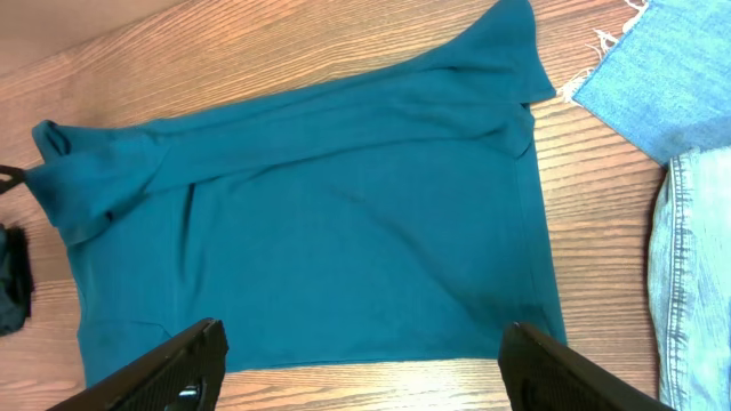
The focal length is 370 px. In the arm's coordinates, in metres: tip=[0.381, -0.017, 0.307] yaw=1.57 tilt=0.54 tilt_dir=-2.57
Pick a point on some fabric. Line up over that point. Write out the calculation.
Fabric: pixel (315, 215)
Spot straight below the gripper: (455, 241)
Error right in the picture ≈ -0.165 m
Error up in the picture ≈ 0.026 m
Picture right, in the arm's axes = (cos(yaw), sin(yaw)) = (cos(1.57), sin(1.57)) = (0.001, 1.000)
Picture up, in the arm's axes = (-sin(yaw), cos(yaw)) = (-1.000, 0.001)
Move = error right × picture right + error up × picture up = -0.165 × (0.001, 1.000) + 0.026 × (-1.000, 0.001) = (-0.026, -0.165) m
Goal = tip + move = (0.381, -0.017) + (-0.026, -0.165) = (0.355, -0.182) m
Length of the move = √((-0.026)² + (-0.165)²) = 0.167 m
Lined up before the move (within 0.02 m)? 0.167 ≥ 0.02, so no
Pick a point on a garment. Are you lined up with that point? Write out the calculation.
Garment: pixel (656, 90)
Spot straight below the gripper: (455, 241)
Error right in the picture ≈ 0.179 m
Error up in the picture ≈ 0.144 m
Picture right, in the arm's axes = (cos(yaw), sin(yaw)) = (cos(1.57), sin(1.57)) = (0.001, 1.000)
Picture up, in the arm's axes = (-sin(yaw), cos(yaw)) = (-1.000, 0.001)
Move = error right × picture right + error up × picture up = 0.179 × (0.001, 1.000) + 0.144 × (-1.000, 0.001) = (-0.144, 0.179) m
Goal = tip + move = (0.381, -0.017) + (-0.144, 0.179) = (0.237, 0.162) m
Length of the move = √((-0.144)² + 0.179²) = 0.230 m
Lined up (within 0.02 m)? 0.230 ≥ 0.02, so no
